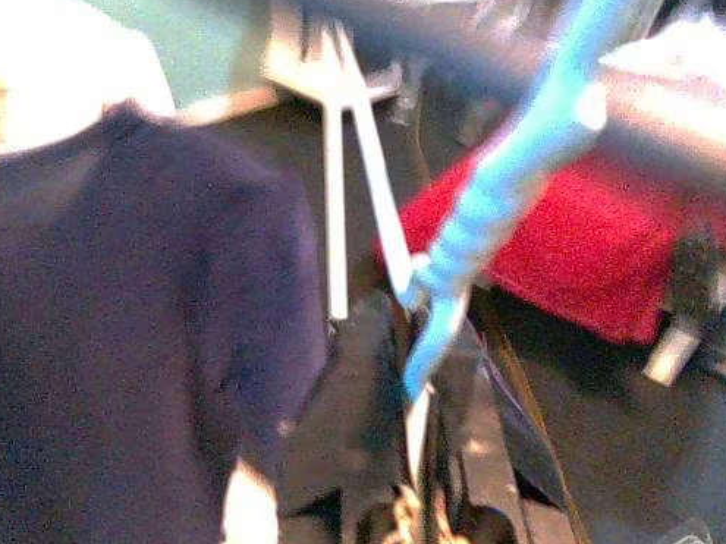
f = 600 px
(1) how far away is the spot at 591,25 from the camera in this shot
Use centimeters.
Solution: Somewhere near 6.5 centimeters.
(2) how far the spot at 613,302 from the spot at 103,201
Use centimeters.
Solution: Approximately 95.8 centimeters.
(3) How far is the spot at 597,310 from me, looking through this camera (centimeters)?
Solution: Approximately 106.8 centimeters.
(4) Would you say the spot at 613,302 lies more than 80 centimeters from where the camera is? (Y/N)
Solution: Y.
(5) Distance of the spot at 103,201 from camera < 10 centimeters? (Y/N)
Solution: N.
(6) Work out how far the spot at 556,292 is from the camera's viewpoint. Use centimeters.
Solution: Depth: 109.3 centimeters.
